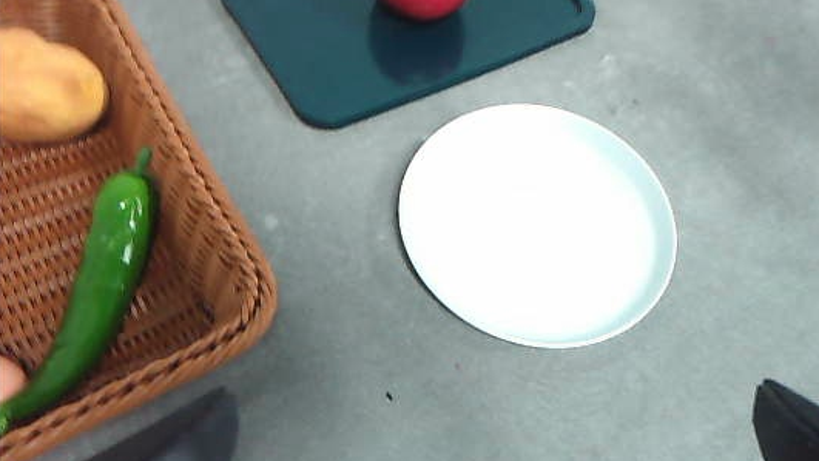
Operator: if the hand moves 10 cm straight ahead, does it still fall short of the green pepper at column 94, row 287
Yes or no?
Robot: yes
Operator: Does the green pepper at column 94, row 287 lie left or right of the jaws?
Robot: left
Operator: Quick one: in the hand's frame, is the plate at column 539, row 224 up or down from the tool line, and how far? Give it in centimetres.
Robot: down 8.8 cm
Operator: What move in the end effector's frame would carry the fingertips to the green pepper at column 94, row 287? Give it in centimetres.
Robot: left 21.1 cm / down 8.3 cm / forward 22.8 cm
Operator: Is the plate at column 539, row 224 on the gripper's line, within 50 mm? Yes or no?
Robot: no
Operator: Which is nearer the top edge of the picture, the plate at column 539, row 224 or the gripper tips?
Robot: the plate at column 539, row 224
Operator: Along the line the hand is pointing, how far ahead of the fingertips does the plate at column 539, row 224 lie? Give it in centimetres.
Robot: 34.3 cm
